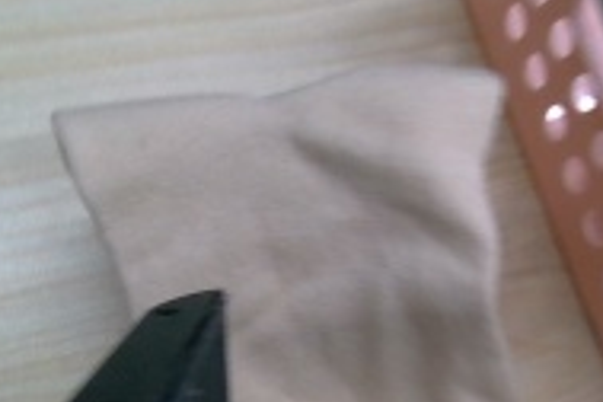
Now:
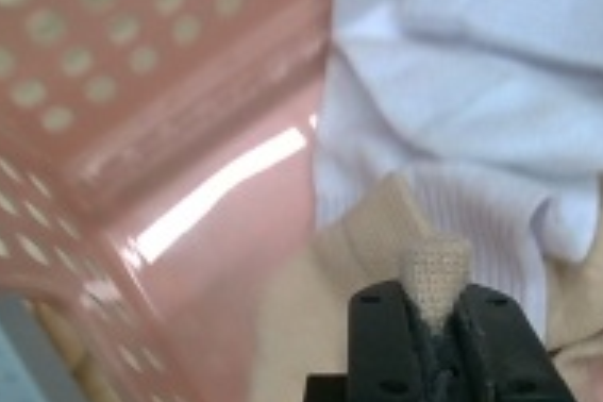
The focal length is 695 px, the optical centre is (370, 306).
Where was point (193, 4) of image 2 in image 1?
out of view
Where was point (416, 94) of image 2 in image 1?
out of view
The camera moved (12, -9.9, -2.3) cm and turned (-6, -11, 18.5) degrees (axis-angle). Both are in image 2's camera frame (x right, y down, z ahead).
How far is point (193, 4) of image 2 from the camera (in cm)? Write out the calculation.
In image 1: out of view, so can't triangulate
Estimated depth ≈ 19.3 cm
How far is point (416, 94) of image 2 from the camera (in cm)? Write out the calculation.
In image 1: out of view, so can't triangulate
Estimated depth ≈ 18.6 cm
